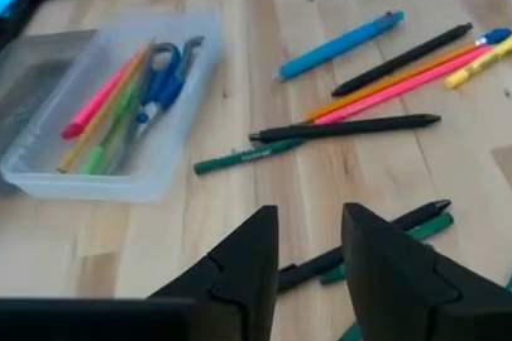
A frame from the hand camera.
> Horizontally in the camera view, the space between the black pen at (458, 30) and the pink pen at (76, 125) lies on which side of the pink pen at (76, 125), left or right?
Right
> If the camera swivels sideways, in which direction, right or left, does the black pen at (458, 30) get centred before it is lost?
Right
